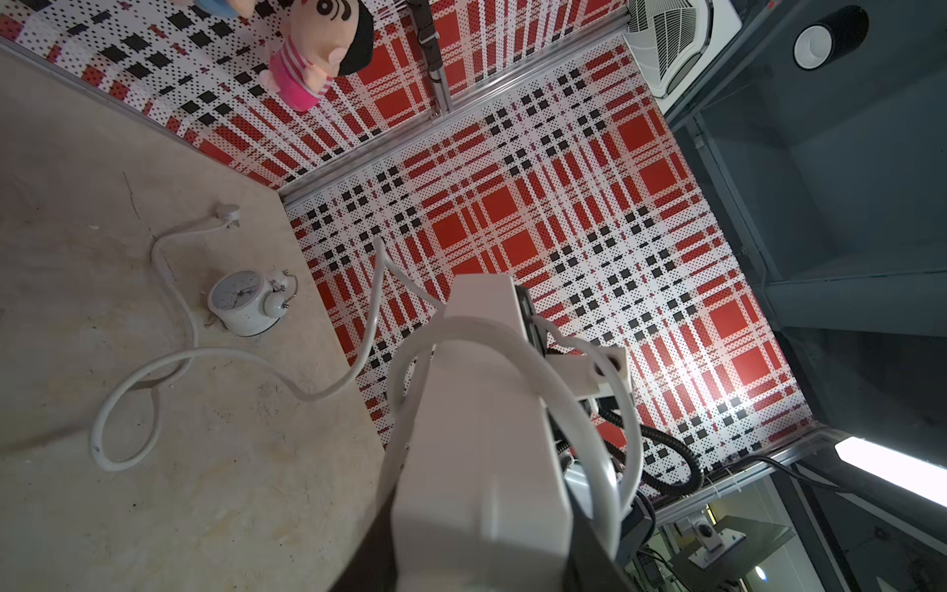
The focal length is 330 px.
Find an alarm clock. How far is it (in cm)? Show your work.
Location: (248, 301)
Endpoints: (233, 272), (278, 319)
Apparent size = √((278 − 233)² + (319 − 272)²) = 65 px
True size ≈ 9.0 cm
Depth = focal length × true size / apparent size = 330 × 9.0 / 65 = 45.7 cm
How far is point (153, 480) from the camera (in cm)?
31.9
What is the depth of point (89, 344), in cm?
31.7
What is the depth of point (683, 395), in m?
0.796
